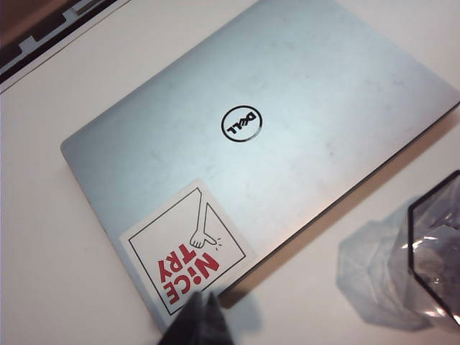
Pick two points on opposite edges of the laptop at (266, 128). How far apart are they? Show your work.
Real span ≈ 32.2 cm
Edge pixels: (111, 240), (389, 41)
Span in the image = sqrt((389 - 111)^2 + (240 - 41)^2) = 342 px
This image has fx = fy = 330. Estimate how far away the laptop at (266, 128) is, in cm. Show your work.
Depth = focal length * real span / span in the image = 330 * 32.2 / 342 = 31.1 cm
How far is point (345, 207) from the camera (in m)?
0.287
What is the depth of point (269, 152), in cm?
29.8
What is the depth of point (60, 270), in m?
0.316
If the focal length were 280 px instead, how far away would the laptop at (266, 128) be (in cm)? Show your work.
Depth = focal length * real span / span in the image = 280 * 32.2 / 342 = 26.4 cm
